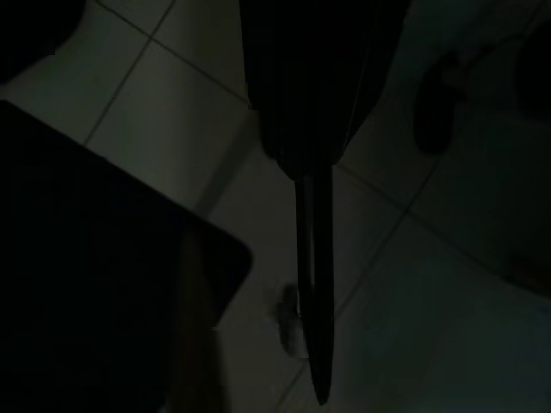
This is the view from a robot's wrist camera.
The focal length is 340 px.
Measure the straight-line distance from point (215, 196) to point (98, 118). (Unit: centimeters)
27.3 centimeters.
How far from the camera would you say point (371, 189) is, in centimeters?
70.6 centimeters.
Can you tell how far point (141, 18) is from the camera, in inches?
25.4 inches.
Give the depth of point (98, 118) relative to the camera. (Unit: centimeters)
66.2 centimeters.
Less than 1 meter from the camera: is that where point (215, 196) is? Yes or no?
Yes.
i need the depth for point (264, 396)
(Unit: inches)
29.2 inches.
